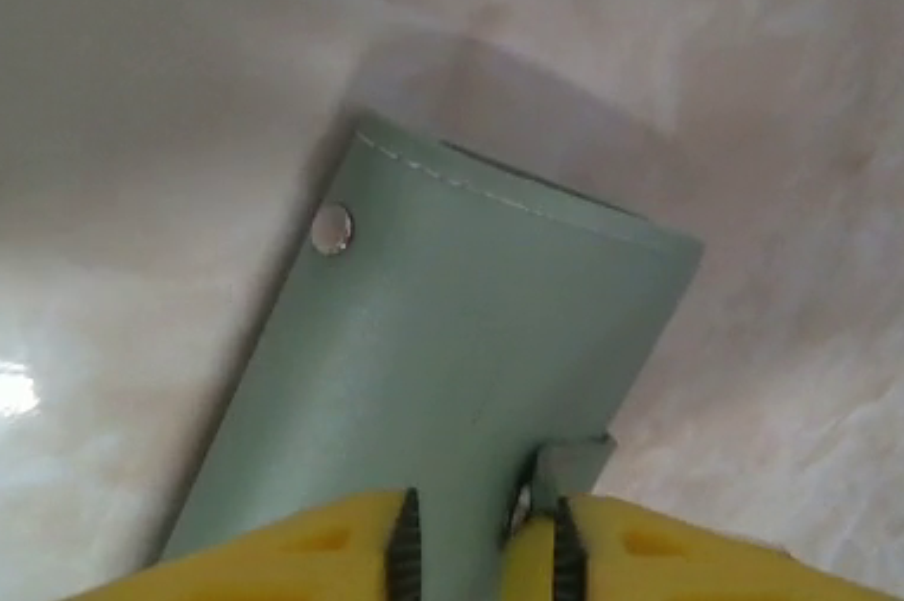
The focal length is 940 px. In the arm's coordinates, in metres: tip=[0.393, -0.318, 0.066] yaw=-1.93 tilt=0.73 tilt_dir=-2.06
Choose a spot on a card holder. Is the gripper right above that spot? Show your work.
Card holder: pixel (453, 334)
Where the gripper would land: (276, 334)
Error right in the picture ≈ 0.021 m
Error up in the picture ≈ -0.006 m
Picture right, in the arm's axes = (cos(yaw), sin(yaw)) = (cos(-1.93), sin(-1.93)) = (-0.352, -0.936)
Picture up, in the arm's axes = (-sin(yaw), cos(yaw)) = (0.936, -0.352)
Move = error right × picture right + error up × picture up = 0.021 × (-0.352, -0.936) + (-0.006) × (0.936, -0.352) = (-0.013, -0.018) m
Goal = tip + move = (0.393, -0.318) + (-0.013, -0.018) = (0.380, -0.336) m
Length of the move = √((-0.013)² + (-0.018)²) = 0.022 m
Lined up (within 0.02 m)? 0.022 ≥ 0.02, so no
